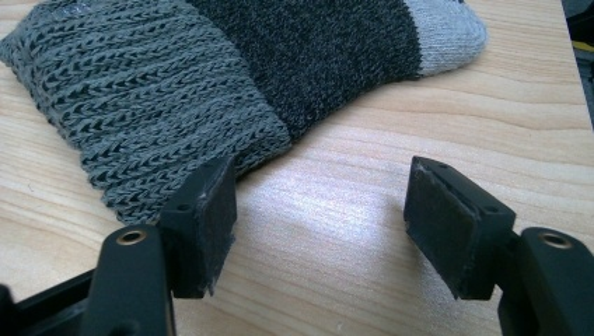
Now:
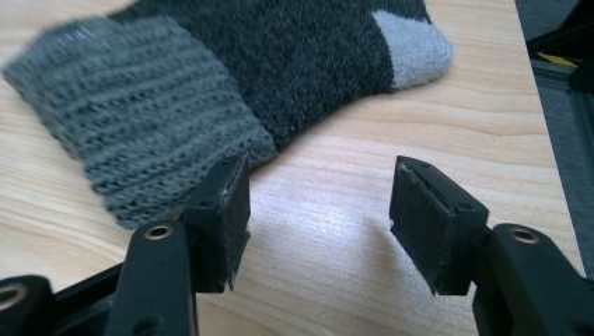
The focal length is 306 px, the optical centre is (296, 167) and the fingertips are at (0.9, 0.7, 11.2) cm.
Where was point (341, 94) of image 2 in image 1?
[362, 80]
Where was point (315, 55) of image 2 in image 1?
[335, 36]
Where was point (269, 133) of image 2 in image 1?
[283, 123]
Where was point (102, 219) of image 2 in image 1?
[104, 213]
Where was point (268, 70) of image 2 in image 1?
[282, 52]
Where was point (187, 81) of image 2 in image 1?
[193, 63]
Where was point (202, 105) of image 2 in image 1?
[210, 90]
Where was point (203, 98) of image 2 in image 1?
[211, 82]
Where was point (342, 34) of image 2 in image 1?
[365, 12]
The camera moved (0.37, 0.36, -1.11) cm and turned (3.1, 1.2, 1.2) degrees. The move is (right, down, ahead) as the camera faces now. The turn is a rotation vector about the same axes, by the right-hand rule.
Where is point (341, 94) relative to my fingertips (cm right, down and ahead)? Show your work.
Same point in image 1: (362, 80)
Lens distortion: small
With the camera's turn undone = (362, 80) rotated by (-3.1, -1.2, -1.2) degrees = (353, 97)
Parallax in x = 353 − 341 = 12 px
Pixels from centre = 353 − 296 = 57 px
Depth = (focal length × move right − pixels from centre × move ahead) ÷ parallax = (306 × 0.37 − 57 × (-1.11)) ÷ 12 = (113.22 − (-63.27)) ÷ 12 = 176.49 ÷ 12 = 14.7 cm
Right of the camera = (x − centre x) × depth ÷ focal length = (341 − 296) × 14.7 ÷ 306 = 2.2 cm
Down from the camera = (y − centre y) × depth ÷ focal length = (94 − 167) × 14.7 ÷ 306 = -3.5 cm
From the fingertips = (right, down, depth) − fingertips = (2.2, -3.5, 14.7) − (0.9, 0.7, 11.2) = (1.3, -4.2, 3.5) cm
Between the fingers? no
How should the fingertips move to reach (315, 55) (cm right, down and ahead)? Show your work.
Same point in image 1: (335, 36)
Lens distortion: small
With the camera's turn undone = (335, 36) rotated by (-3.1, -1.2, -1.2) degrees = (325, 55)
Parallax in x = 325 − 315 = 10 px
Pixels from centre = 325 − 296 = 29 px
Depth = (focal length × move right − pixels from centre × move ahead) ÷ parallax = (306 × 0.37 − 29 × (-1.11)) ÷ 10 = (113.22 − (-32.19)) ÷ 10 = 145.41 ÷ 10 = 14.5 cm
Right of the camera = (x − centre x) × depth ÷ focal length = (315 − 296) × 14.5 ÷ 306 = 0.9 cm
Down from the camera = (y − centre y) × depth ÷ focal length = (55 − 167) × 14.5 ÷ 306 = -5.3 cm
From the fingertips = (right, down, depth) − fingertips = (0.9, -5.3, 14.5) − (0.9, 0.7, 11.2) = (0.0, -6.0, 3.3) cm
Between the fingers? no
